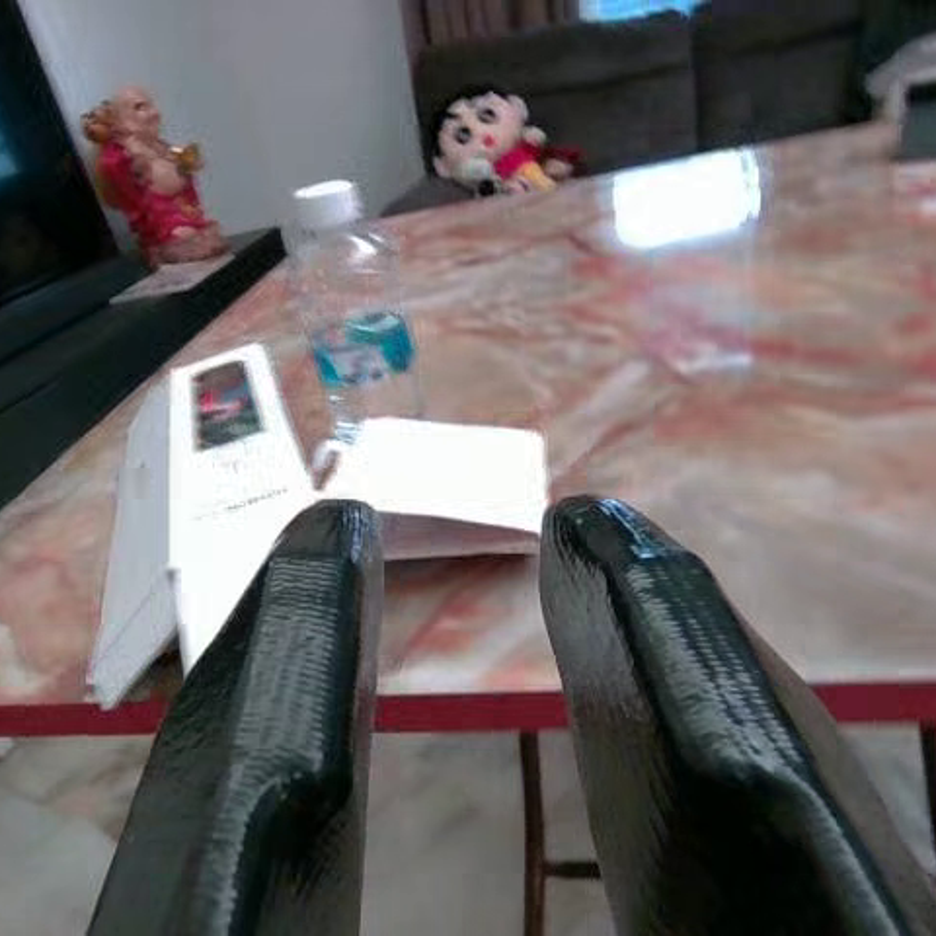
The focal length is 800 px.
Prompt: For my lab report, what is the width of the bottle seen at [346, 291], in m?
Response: about 0.048 m

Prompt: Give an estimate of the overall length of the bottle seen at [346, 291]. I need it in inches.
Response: about 4.5 in

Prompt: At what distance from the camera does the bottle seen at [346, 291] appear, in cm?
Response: about 38.6 cm

